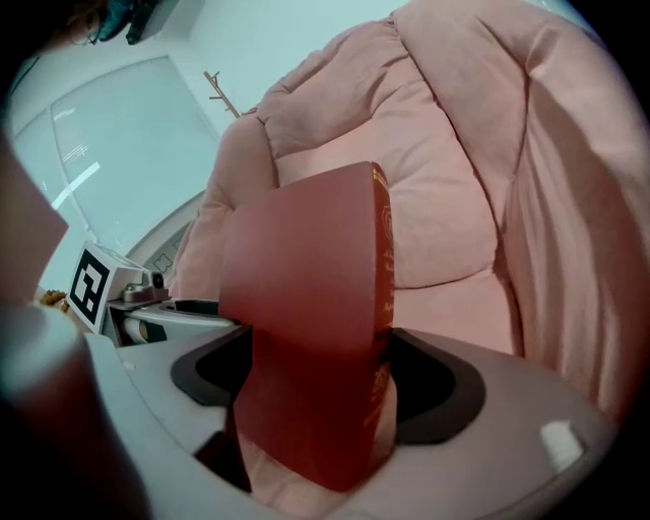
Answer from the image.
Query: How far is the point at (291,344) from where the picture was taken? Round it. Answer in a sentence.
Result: Measured from the camera, the point at (291,344) is 4 in away.
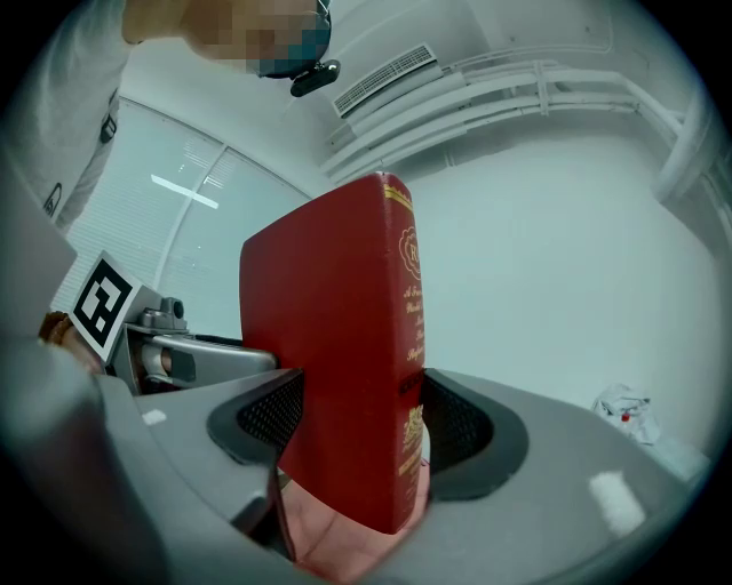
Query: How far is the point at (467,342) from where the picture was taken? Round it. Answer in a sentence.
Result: Measured from the camera, the point at (467,342) is 34 in away.
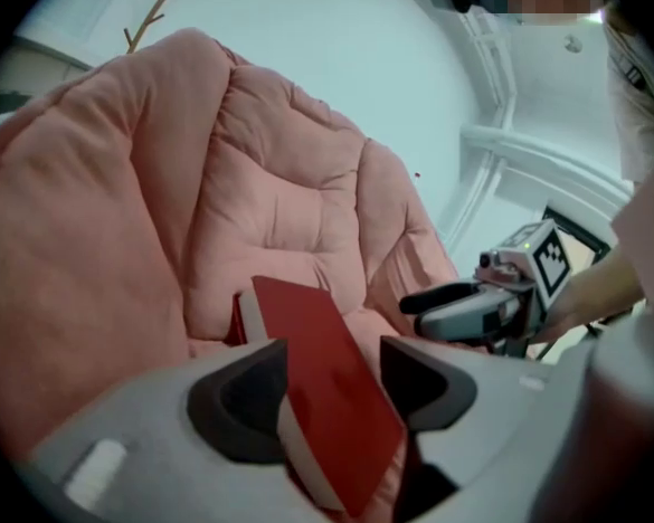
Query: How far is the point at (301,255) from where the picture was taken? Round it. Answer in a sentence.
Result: Measured from the camera, the point at (301,255) is 13 in away.
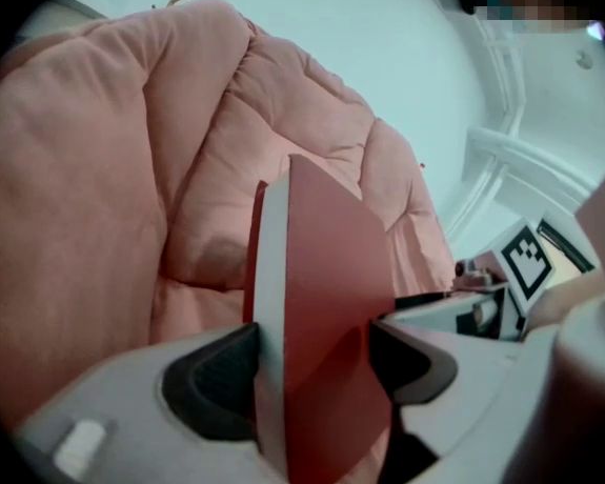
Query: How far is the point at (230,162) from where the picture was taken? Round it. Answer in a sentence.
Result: Measured from the camera, the point at (230,162) is 8 in away.
